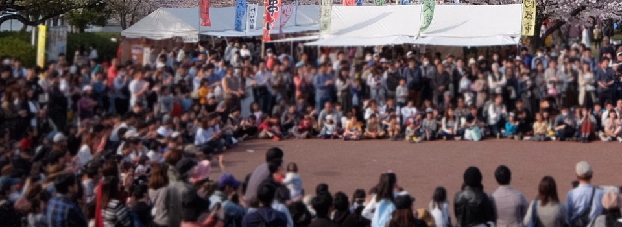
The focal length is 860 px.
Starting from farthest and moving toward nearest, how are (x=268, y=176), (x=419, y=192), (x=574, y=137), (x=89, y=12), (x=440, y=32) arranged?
(x=89, y=12)
(x=440, y=32)
(x=574, y=137)
(x=419, y=192)
(x=268, y=176)

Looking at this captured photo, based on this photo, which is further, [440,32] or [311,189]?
[440,32]

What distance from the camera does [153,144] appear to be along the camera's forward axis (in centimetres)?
1211

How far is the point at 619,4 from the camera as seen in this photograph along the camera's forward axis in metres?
28.1

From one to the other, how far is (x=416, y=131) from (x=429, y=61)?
7.68ft

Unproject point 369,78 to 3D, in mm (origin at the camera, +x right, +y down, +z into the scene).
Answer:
(1099, -651, 16115)

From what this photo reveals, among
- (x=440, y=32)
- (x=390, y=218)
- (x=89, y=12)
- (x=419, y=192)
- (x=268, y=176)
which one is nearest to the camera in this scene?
(x=390, y=218)

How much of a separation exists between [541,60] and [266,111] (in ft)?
17.8

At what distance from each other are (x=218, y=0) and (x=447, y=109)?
38.6m

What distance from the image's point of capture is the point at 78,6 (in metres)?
33.8

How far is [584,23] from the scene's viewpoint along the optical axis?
29.2 m

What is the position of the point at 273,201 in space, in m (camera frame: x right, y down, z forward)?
(-0.29, 0.70, 6.98)

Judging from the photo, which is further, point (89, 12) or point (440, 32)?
point (89, 12)

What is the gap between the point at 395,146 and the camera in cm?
1457

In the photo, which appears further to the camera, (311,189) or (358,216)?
(311,189)

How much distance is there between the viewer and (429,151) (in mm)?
13979

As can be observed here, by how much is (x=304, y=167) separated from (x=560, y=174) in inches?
152

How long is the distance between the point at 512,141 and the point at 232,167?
15.5ft

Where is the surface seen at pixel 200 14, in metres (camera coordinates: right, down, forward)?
(-3.19, -2.91, 25.77)

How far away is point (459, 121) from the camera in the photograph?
49.0 feet

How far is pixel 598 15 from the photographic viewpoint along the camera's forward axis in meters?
28.5

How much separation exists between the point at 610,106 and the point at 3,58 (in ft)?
39.5

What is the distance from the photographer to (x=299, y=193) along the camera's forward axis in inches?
326
